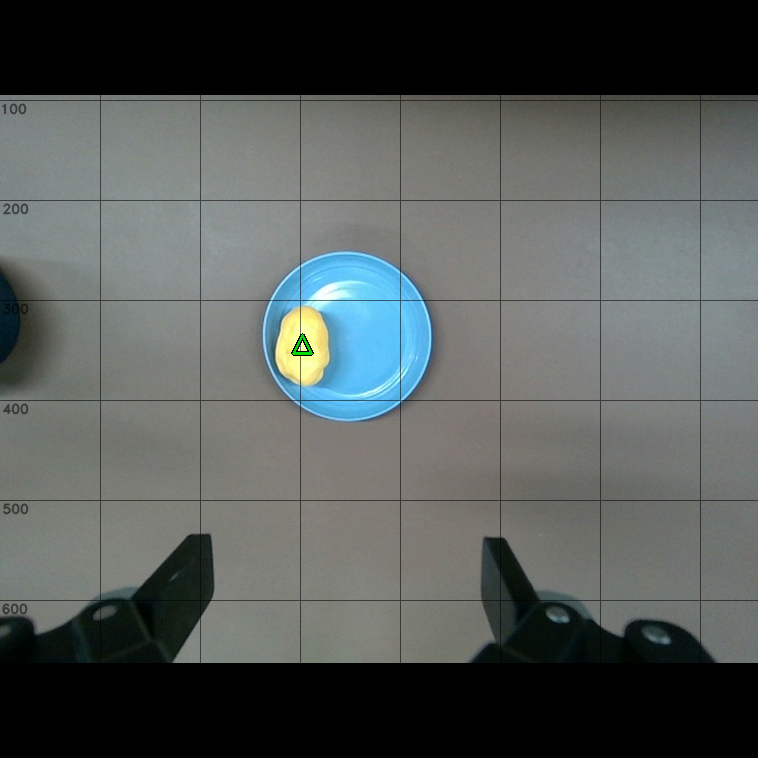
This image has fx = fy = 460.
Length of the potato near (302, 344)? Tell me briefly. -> 89 mm end to end.
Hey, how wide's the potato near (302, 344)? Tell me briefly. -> About 61 mm, judging by the image.
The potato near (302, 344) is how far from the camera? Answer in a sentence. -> The depth is 508 mm.
